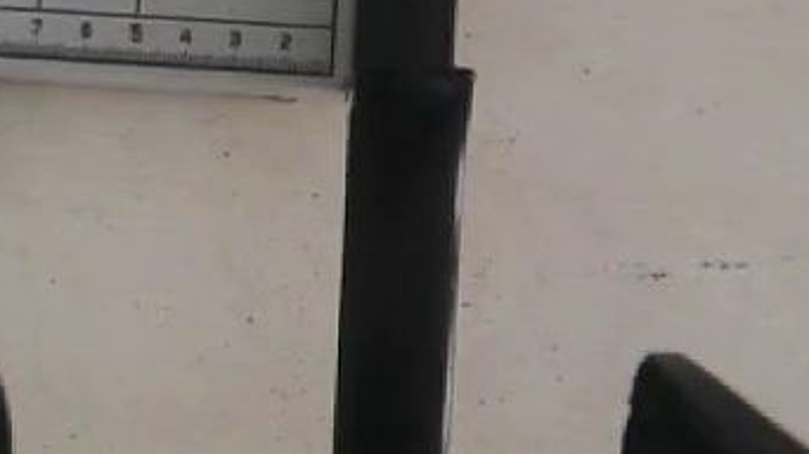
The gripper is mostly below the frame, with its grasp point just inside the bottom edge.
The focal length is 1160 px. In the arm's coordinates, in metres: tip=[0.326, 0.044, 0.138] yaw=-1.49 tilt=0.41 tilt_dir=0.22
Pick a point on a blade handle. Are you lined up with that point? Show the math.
Blade handle: at (398, 393)
Where the gripper would land: (334, 349)
Error right in the picture ≈ 0.011 m
Error up in the picture ≈ -0.006 m
Picture right, in the arm's axes = (cos(yaw), sin(yaw)) = (cos(-1.49), sin(-1.49)) = (0.081, -0.997)
Picture up, in the arm's axes = (-sin(yaw), cos(yaw)) = (0.997, 0.081)
Move = error right × picture right + error up × picture up = 0.011 × (0.081, -0.997) + (-0.006) × (0.997, 0.081) = (-0.005, -0.011) m
Target = tip + move = (0.326, 0.044) + (-0.005, -0.011) = (0.321, 0.033) m
Distance to move = √((-0.005)² + (-0.011)²) = 0.012 m
Lined up (within 0.02 m)? 0.012 < 0.02, so yes
